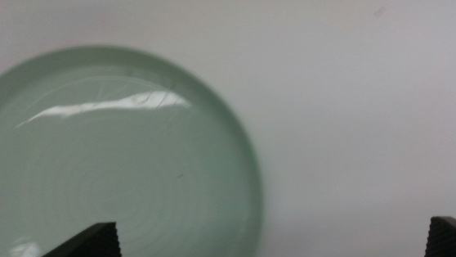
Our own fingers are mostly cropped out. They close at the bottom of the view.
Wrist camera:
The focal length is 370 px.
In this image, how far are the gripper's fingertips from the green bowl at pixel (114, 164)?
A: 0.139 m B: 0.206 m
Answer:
A
